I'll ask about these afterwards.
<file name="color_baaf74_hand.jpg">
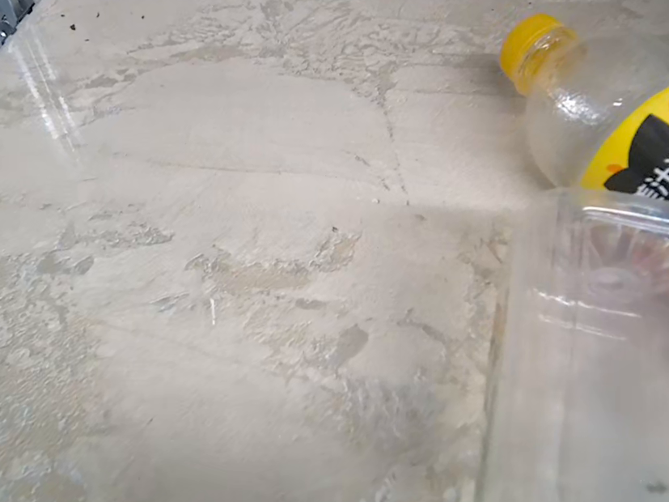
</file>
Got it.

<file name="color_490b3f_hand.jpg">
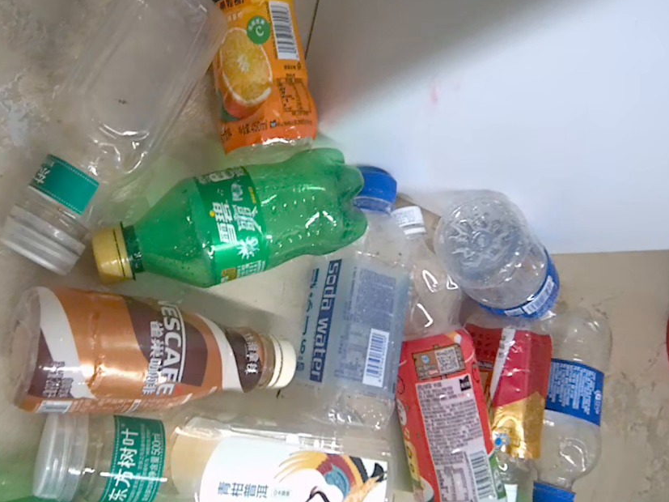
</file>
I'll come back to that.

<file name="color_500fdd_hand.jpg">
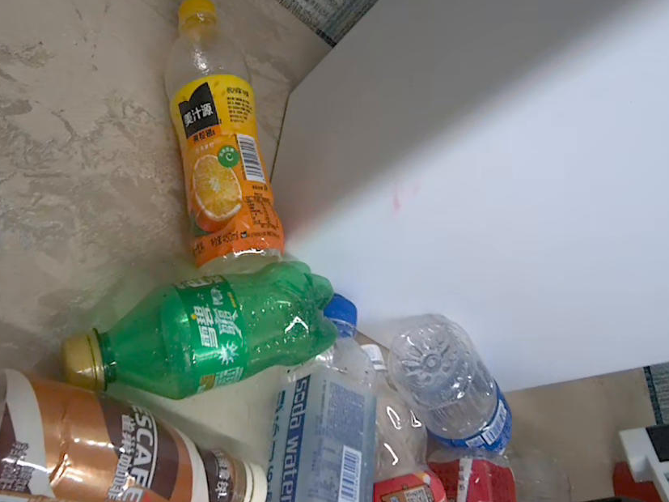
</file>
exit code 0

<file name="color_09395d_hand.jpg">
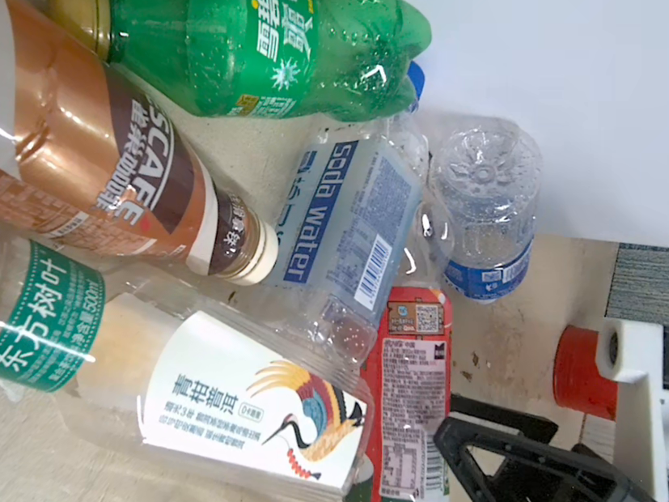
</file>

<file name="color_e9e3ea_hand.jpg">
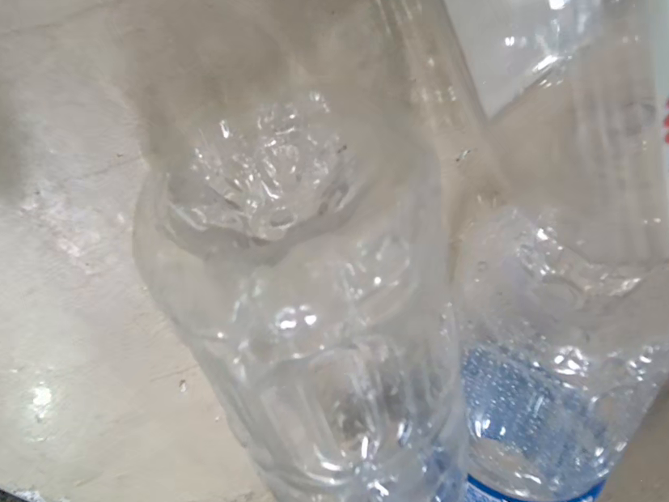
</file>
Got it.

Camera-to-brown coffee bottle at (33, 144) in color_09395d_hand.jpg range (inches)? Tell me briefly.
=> 5.4 inches, roughly.
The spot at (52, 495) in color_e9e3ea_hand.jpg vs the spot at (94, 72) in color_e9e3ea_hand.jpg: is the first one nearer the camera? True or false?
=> False
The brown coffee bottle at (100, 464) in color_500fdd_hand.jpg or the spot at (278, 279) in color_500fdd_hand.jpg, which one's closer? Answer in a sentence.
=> The brown coffee bottle at (100, 464) in color_500fdd_hand.jpg is closer.
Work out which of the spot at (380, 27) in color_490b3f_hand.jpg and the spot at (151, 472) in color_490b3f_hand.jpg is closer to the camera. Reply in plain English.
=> The spot at (151, 472) in color_490b3f_hand.jpg, by the look of it.
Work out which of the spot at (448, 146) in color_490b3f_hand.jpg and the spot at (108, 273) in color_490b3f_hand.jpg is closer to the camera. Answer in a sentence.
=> The spot at (108, 273) in color_490b3f_hand.jpg is in front.
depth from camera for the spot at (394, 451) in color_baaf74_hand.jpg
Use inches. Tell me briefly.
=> Roughly 7.1 inches.
